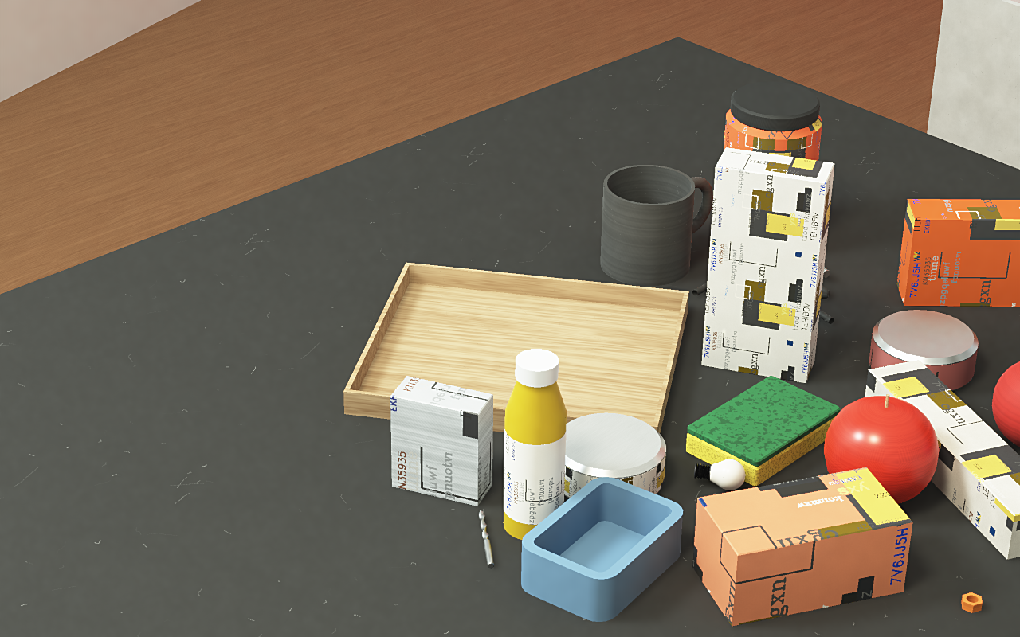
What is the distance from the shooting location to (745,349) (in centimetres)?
170.2

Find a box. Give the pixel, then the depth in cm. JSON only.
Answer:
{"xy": [766, 263], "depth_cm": 165.8}

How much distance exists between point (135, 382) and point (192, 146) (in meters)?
2.408

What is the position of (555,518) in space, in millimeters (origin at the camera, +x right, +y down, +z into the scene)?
(32, 140, 1471)

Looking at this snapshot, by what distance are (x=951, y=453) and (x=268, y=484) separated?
50.6 cm

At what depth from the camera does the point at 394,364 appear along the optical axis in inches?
67.38

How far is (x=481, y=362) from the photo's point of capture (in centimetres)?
171.6

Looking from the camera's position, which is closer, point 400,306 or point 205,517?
point 205,517

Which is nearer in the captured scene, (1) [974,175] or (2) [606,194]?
(2) [606,194]

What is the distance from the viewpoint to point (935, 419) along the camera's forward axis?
1583 millimetres

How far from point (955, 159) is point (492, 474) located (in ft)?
2.358

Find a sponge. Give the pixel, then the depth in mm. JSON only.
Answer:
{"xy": [762, 428], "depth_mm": 1596}

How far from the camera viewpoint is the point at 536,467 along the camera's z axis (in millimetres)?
1476

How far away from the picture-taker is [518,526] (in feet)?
4.939

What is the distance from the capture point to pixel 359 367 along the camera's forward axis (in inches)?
65.83

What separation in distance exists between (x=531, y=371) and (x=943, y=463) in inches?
13.19

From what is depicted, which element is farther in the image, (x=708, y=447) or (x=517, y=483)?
(x=708, y=447)

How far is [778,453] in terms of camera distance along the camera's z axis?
157.6 cm

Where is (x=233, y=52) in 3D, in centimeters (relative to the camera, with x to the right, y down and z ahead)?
(-58.5, -56.3, 444.6)
